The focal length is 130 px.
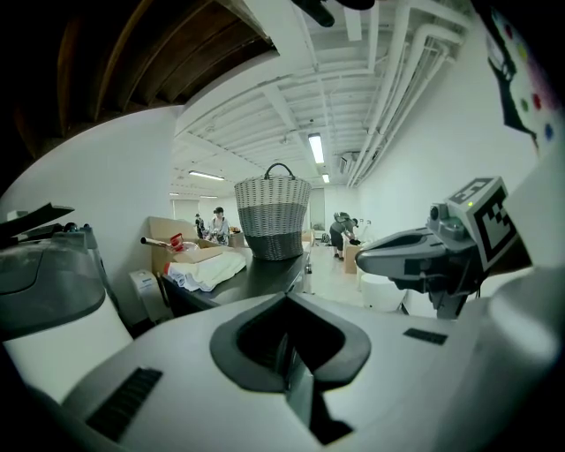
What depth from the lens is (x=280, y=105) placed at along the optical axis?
51.06 inches

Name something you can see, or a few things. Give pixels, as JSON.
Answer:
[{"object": "machine", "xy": [53, 300]}]

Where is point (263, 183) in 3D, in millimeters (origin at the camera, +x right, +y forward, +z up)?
(-83, 583, 196)

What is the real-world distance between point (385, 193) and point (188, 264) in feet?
10.467

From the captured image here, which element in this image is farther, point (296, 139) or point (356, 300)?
point (296, 139)

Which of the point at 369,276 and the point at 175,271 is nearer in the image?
the point at 175,271

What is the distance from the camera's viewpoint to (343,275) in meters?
2.565

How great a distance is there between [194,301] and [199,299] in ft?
0.118

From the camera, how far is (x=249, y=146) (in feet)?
8.911

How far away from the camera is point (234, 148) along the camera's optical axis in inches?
106.30

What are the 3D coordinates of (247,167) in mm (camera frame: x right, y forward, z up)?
(-1074, 3891, 1854)

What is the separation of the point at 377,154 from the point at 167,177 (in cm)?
360.8

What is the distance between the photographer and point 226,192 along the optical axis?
187.66 inches

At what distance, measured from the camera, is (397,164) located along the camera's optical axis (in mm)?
1626

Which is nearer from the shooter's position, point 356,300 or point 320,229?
point 356,300

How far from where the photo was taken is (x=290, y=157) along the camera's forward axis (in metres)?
3.346

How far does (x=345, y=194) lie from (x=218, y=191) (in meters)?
4.756

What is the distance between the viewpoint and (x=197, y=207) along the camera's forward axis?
15.263 ft
